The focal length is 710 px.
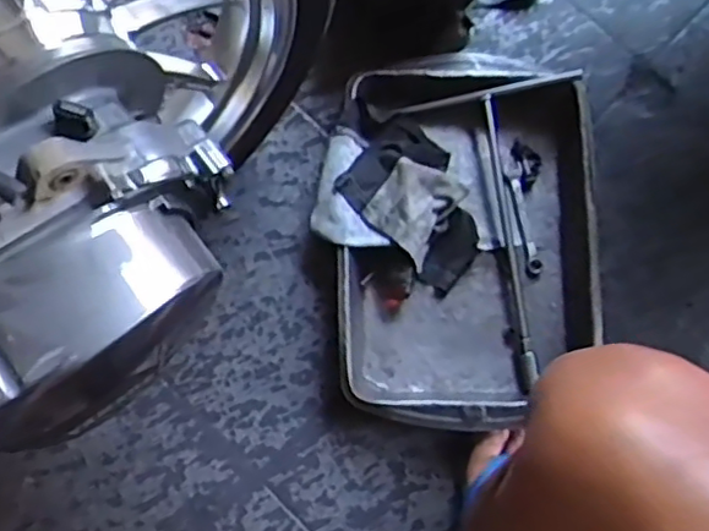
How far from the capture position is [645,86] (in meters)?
0.784

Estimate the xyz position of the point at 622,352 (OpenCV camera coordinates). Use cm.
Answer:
(12.2, 4.0, 32.3)

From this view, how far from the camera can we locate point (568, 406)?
0.287 m

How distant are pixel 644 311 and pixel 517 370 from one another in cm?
14.2

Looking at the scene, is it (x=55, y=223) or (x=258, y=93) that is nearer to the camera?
(x=55, y=223)

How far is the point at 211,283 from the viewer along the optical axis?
18.37 inches

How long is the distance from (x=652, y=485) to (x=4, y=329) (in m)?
0.324

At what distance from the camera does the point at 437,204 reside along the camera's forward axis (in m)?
0.693

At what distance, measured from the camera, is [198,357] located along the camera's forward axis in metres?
0.707

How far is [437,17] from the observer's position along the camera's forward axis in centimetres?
73.0

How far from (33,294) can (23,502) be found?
0.379 metres

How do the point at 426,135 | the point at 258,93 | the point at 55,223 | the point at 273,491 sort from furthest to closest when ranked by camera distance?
the point at 426,135
the point at 273,491
the point at 258,93
the point at 55,223

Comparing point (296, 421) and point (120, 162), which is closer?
point (120, 162)

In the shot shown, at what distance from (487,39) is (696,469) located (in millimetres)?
603

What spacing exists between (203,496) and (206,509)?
13mm

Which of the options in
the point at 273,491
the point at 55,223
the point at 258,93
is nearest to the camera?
the point at 55,223

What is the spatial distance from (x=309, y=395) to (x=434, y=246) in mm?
191

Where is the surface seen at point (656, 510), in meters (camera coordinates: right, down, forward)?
(0.117, 0.095, 0.273)

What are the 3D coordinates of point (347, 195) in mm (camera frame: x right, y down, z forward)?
(-7, -68, 685)

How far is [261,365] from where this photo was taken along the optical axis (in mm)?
705

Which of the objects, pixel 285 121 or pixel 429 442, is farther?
pixel 285 121

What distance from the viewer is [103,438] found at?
2.271 feet

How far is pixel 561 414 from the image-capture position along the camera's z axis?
0.288 m
